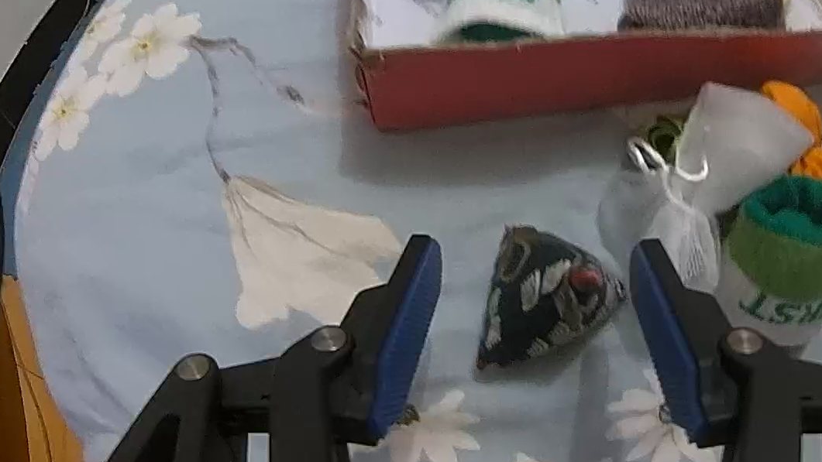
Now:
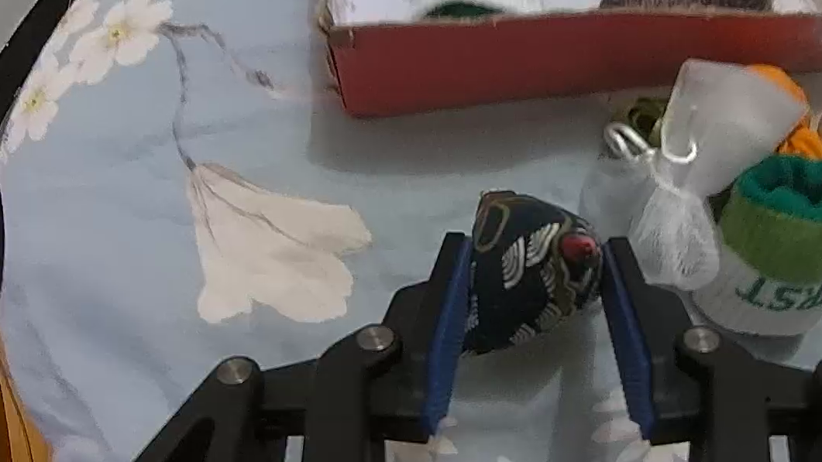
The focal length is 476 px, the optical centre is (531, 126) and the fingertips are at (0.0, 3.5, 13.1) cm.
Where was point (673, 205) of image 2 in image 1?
[679, 220]
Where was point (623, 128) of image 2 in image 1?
[641, 143]
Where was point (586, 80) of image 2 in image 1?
[606, 95]
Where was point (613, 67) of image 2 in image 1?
[632, 82]
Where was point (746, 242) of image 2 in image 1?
[750, 260]
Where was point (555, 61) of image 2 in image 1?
[576, 80]
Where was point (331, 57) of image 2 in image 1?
[361, 76]
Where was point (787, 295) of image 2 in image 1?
[786, 310]
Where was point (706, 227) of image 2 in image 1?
[709, 242]
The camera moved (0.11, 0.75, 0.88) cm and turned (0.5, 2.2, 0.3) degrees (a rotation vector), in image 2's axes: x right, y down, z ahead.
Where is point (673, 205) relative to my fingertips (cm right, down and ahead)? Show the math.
Same point in image 1: (679, 220)
Lens distortion: too large to triangulate
Depth by eye ≈ 13.4 cm
Right of the camera ≈ 4.2 cm
Down from the camera ≈ 2.3 cm
Offset = (right, down, depth) - fingertips = (4.2, 2.3, 13.4) - (0.0, 3.5, 13.1) = (4.2, -1.2, 0.3) cm
Between the fingers? maybe
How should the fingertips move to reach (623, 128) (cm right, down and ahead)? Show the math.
Same point in image 1: (641, 143)
Lens distortion: too large to triangulate
Depth by eye ≈ 16.4 cm
Right of the camera = (x - centre x) · depth / focal length = (623 - 531) · 16.4 / 476 = 3.2 cm
Down from the camera = (y - centre y) · depth / focal length = (128 - 126) · 16.4 / 476 = 0.1 cm
Offset = (right, down, depth) - fingertips = (3.2, 0.1, 16.4) - (0.0, 3.5, 13.1) = (3.2, -3.4, 3.3) cm
Between the fingers? no
